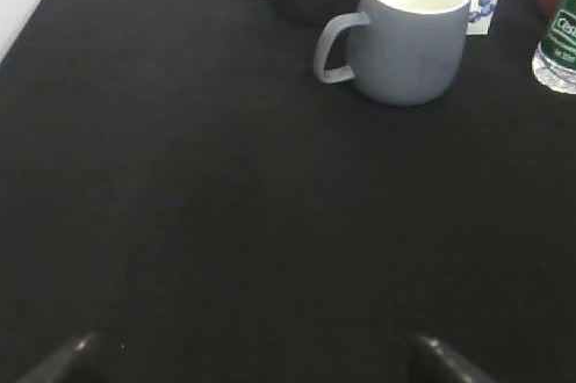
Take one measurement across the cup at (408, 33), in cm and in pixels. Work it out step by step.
Actual size ≈ 8.8 cm
Edges: (351, 14), (461, 51)
Size in the image = √((461 - 351)² + (51 - 14)²) = 116 px
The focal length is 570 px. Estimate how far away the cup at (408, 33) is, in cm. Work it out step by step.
Distance = focal length · actual size / size in the image = 570 · 8.8 / 116 = 43.2 cm
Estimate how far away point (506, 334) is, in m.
0.32
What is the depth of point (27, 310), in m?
0.33
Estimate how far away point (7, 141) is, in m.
0.43
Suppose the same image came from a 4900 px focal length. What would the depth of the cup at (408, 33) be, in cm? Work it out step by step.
Distance = focal length · actual size / size in the image = 4900 · 8.8 / 116 = 371.7 cm
